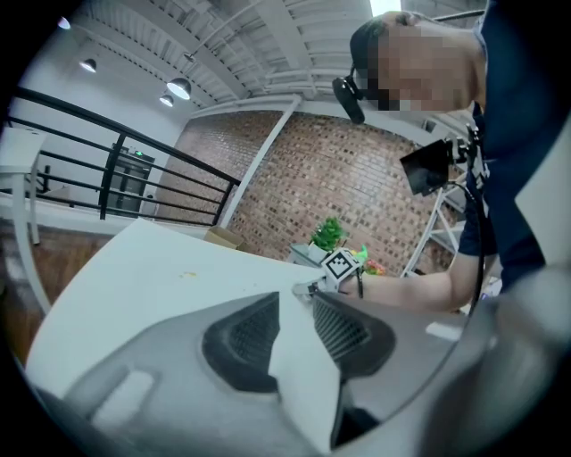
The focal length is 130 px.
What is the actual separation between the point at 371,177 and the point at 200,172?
3.12 m

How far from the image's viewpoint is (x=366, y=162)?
125.6 centimetres

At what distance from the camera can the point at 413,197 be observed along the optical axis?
3.399 feet

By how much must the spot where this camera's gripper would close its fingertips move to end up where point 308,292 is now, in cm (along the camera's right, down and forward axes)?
(4.1, 12.8, 23.3)

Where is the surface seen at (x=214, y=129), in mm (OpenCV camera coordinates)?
(-1796, -2278, 2572)

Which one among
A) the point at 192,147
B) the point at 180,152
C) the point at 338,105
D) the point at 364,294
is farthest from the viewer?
the point at 192,147

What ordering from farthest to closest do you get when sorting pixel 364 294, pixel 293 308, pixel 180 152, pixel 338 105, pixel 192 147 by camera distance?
pixel 192 147 > pixel 338 105 > pixel 180 152 > pixel 293 308 > pixel 364 294

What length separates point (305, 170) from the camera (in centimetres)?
152.6

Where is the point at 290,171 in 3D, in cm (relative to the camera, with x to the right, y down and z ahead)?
(0.3, -66.3, 160.3)

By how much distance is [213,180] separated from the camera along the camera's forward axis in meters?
2.24

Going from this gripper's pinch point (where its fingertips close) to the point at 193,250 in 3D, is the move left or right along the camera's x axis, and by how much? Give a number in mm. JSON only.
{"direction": "left", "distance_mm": 268}

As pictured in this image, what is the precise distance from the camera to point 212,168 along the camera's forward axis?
1402mm

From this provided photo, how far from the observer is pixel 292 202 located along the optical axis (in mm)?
1550

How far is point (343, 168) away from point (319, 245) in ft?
3.38

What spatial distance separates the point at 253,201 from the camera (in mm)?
1773

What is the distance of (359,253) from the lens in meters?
0.83

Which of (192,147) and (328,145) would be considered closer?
(328,145)

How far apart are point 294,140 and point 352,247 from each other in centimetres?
151.0

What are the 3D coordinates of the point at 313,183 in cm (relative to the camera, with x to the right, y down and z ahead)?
(26.3, -47.3, 146.8)

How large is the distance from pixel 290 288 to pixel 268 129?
7.397 ft

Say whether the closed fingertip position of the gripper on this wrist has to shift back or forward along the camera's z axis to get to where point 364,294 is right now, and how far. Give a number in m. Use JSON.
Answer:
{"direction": "forward", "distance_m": 0.171}

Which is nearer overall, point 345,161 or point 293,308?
point 293,308

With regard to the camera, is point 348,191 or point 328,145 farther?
point 328,145

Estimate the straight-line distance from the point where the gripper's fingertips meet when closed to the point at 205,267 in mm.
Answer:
281

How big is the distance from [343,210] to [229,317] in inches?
54.74

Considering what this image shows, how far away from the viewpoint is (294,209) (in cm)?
152.6

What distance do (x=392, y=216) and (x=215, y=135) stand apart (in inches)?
140.88
